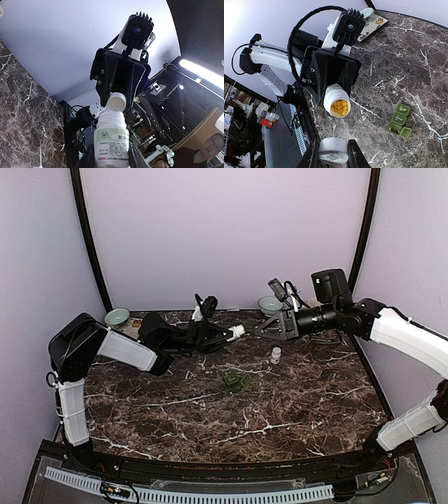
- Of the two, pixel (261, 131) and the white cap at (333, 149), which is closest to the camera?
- Of the two, pixel (261, 131) and the white cap at (333, 149), the one nearest the camera is the white cap at (333, 149).
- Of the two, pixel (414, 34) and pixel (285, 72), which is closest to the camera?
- Of the two, pixel (414, 34) and pixel (285, 72), the one nearest the camera is pixel (414, 34).
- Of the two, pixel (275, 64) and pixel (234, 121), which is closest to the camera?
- Of the two, pixel (275, 64) and pixel (234, 121), the one nearest the camera is pixel (275, 64).
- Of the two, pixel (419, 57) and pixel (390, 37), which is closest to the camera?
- Of the two, pixel (419, 57) and pixel (390, 37), the one nearest the camera is pixel (419, 57).
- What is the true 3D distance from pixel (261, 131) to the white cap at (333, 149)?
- The white cap at (333, 149) lies at a distance from pixel (261, 131) of about 0.975 meters.
